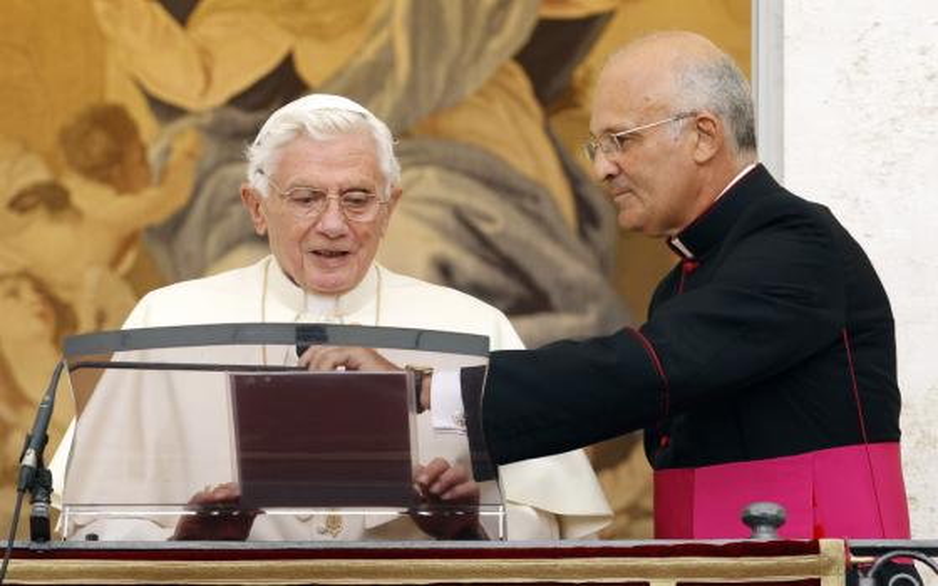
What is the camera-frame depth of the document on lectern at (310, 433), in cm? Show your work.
Edges: (233, 441), (412, 441)
True size across the view ≈ 26.4 cm
Size in the image = 412 − 233 = 179 px
Focal length ≈ 4470 px
Depth = focal length × true size ÷ size in the image = 4470 × 26.4 ÷ 179 = 659.3 cm
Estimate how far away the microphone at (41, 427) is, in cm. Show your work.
Edges: (57, 362), (31, 491)
True size across the view ≈ 18.9 cm
Size in the image = √((57 − 31)² + (491 − 362)²) = 132 px
Depth = focal length × true size ÷ size in the image = 4470 × 18.9 ÷ 132 = 640.0 cm
